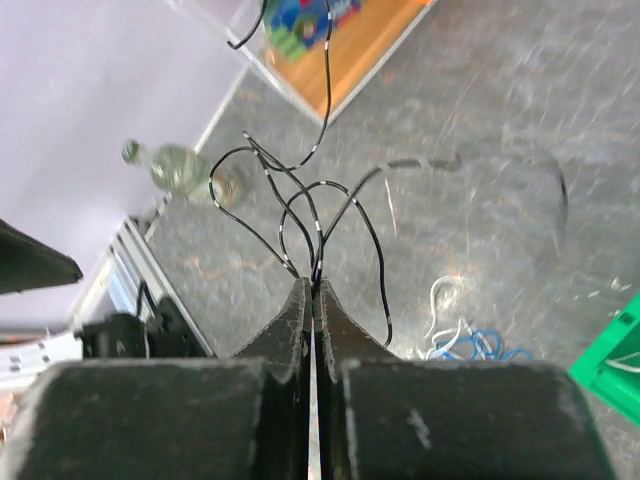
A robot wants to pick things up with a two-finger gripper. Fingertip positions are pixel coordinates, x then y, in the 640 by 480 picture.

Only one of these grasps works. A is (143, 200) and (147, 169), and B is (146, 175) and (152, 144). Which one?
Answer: B

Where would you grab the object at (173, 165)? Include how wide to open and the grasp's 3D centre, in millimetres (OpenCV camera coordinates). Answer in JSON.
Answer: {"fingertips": [[135, 180], [165, 139]], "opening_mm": 70, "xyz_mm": [-213, -101, 491]}

